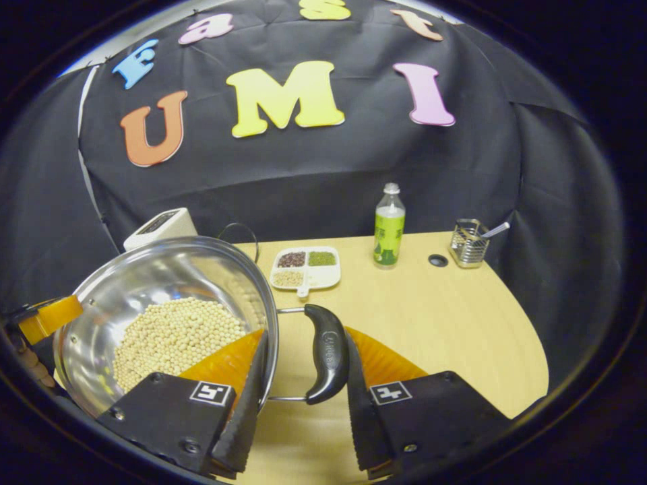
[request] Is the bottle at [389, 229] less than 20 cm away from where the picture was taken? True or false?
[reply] false
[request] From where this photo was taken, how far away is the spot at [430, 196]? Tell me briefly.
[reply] Close to 70.3 cm.
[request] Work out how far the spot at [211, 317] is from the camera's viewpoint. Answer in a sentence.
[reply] The camera is 19.7 cm from the spot at [211, 317].
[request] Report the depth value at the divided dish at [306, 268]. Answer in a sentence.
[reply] I'd estimate 50.4 cm.
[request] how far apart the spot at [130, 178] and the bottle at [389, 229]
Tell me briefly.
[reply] approx 88.5 cm
